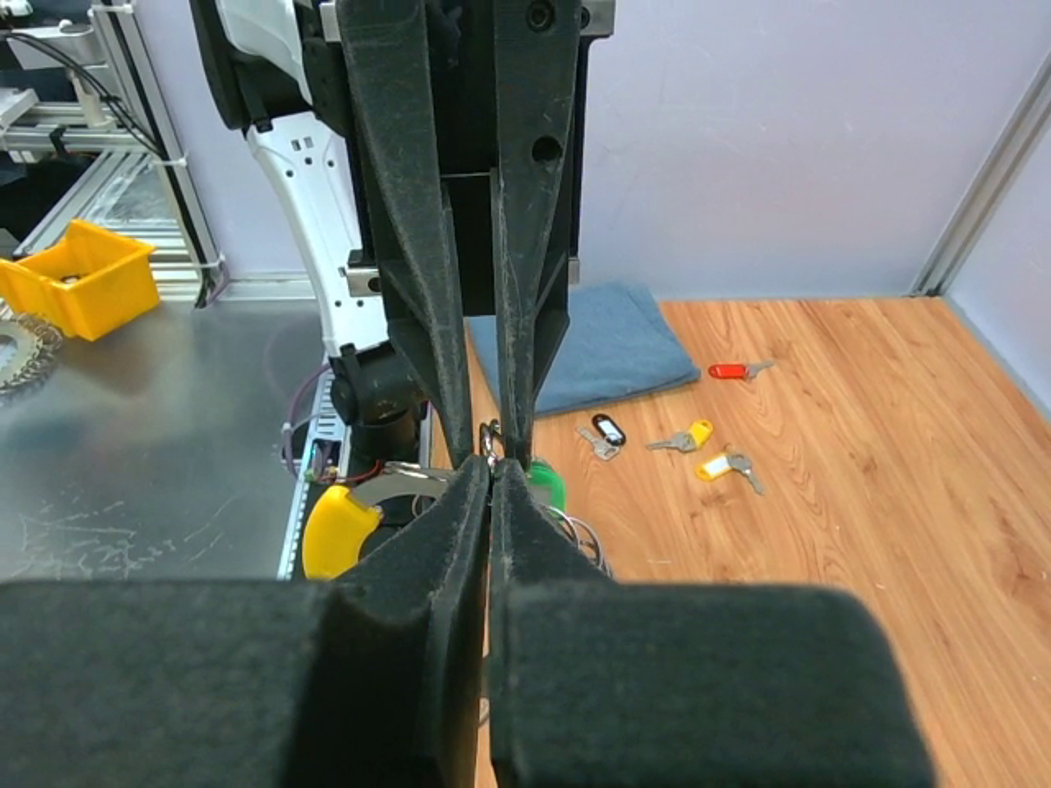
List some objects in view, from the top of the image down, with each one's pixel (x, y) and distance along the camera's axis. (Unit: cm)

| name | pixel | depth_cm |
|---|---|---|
| yellow plastic bin | [96, 279] | 72.1 |
| key with red tag | [731, 370] | 77.0 |
| key with black tag | [606, 427] | 69.8 |
| key with yellow tag | [700, 432] | 69.8 |

